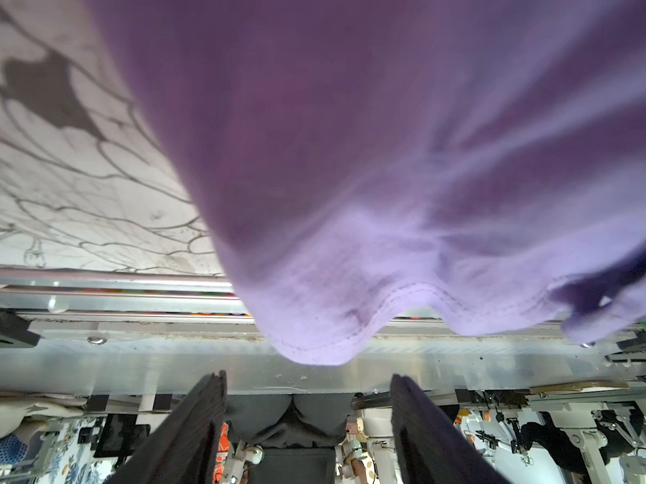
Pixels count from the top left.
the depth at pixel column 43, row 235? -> Close to 8.2 cm.
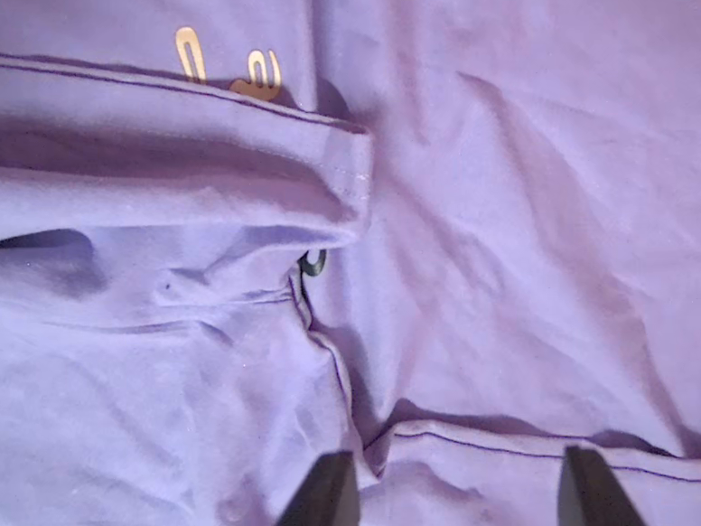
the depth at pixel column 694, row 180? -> Close to 24.2 cm.
